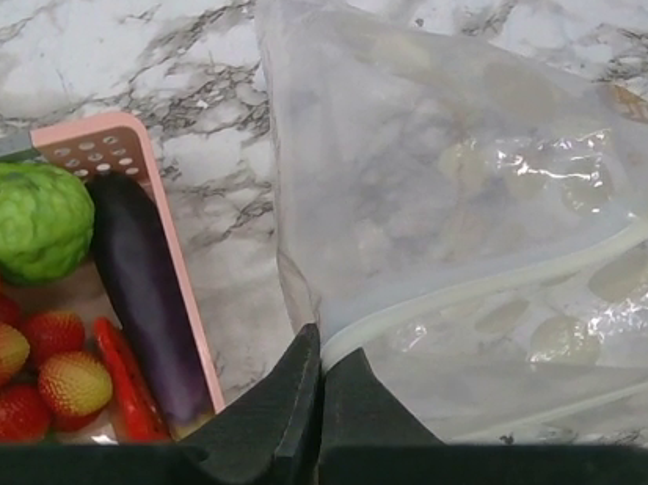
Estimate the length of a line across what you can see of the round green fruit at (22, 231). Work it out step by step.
Actual span ≈ 6.9 cm
Opposite edges: (22, 164), (22, 284)
Span in the image = 284 - 164 = 120 px
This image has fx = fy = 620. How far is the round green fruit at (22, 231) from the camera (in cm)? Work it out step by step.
Distance from the camera = focal length · actual span / span in the image = 620 · 6.9 / 120 = 35.6 cm
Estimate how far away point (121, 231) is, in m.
0.382
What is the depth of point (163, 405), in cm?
36.9
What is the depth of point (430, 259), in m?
0.233
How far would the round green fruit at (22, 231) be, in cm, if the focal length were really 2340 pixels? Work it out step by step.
Distance from the camera = focal length · actual span / span in the image = 2340 · 6.9 / 120 = 134.6 cm
